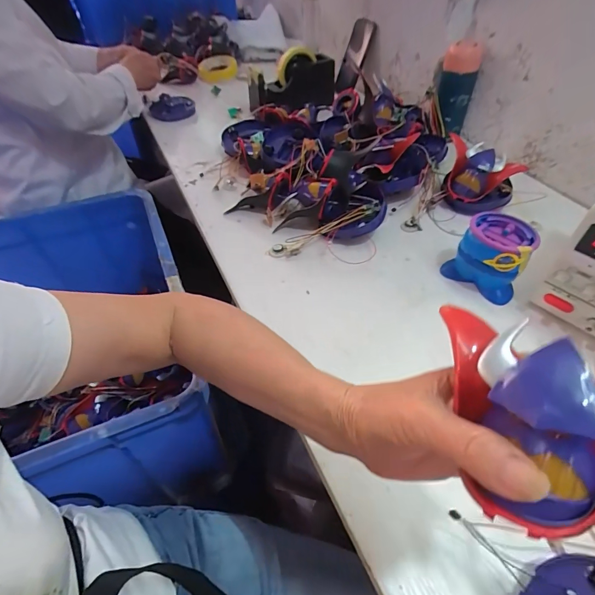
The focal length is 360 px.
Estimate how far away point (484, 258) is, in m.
0.436
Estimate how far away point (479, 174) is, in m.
0.543
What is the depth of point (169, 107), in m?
0.840
